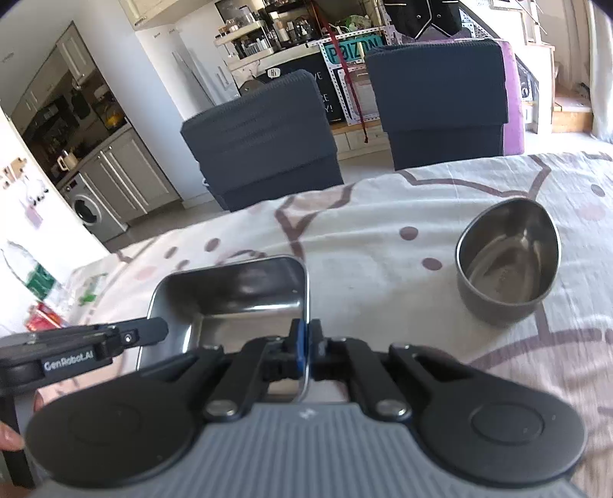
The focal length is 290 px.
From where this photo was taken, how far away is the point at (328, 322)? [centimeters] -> About 24.9 centimeters
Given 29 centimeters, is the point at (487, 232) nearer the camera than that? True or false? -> True
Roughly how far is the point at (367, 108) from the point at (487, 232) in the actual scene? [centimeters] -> About 171.6 centimeters
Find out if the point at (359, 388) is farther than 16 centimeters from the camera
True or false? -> False
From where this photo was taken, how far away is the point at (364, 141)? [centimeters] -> About 178.1 centimeters
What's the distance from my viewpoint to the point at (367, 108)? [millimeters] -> About 1620 millimeters
